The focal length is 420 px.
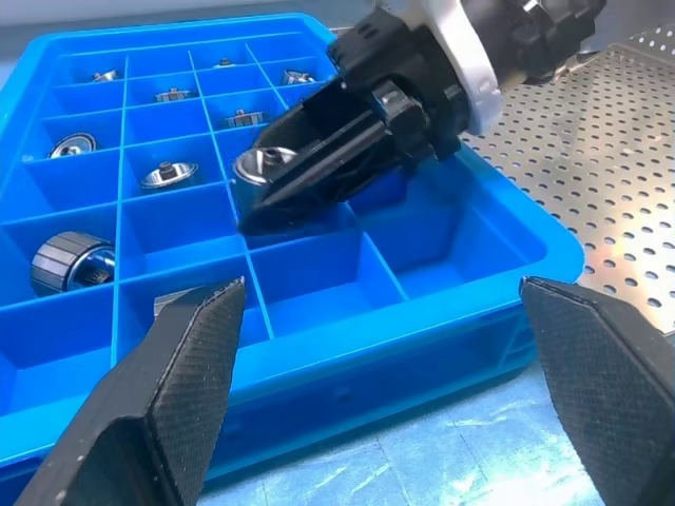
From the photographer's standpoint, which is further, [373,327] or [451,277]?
[451,277]

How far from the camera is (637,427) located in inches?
2.54

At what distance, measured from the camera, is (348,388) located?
0.495ft

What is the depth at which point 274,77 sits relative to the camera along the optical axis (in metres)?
0.326

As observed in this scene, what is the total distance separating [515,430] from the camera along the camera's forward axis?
17.3cm

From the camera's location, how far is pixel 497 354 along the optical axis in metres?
0.166

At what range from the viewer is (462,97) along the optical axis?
0.521ft

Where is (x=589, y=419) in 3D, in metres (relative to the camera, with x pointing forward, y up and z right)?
(0.077, -0.030, 0.047)

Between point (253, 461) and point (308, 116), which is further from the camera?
point (308, 116)

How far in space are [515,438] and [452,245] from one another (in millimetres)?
95

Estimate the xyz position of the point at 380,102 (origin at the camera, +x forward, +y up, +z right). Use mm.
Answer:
(160, 60, 16)

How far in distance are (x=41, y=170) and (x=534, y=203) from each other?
0.244 m

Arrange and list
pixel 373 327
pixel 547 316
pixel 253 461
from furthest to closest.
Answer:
pixel 253 461 → pixel 373 327 → pixel 547 316

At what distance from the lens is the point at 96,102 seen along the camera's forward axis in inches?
11.26

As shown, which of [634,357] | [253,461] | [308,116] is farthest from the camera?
[308,116]

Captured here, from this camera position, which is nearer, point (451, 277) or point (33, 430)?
point (33, 430)

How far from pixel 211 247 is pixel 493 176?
0.148 metres

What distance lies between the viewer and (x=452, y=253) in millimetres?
221

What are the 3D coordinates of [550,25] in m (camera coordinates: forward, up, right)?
(0.158, 0.089, 0.082)

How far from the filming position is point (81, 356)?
18.2 cm

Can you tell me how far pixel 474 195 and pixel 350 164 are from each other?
0.210 feet

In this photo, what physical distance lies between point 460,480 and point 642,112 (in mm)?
430

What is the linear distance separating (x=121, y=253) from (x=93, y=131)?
123 millimetres
